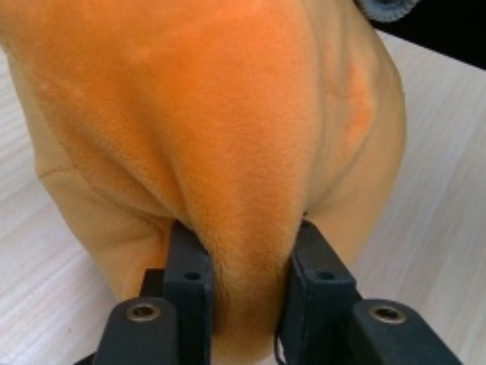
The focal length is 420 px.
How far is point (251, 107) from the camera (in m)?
0.08
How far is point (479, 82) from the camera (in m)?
0.33
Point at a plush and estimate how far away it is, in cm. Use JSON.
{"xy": [215, 111], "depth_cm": 7.6}
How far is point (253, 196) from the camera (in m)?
0.08
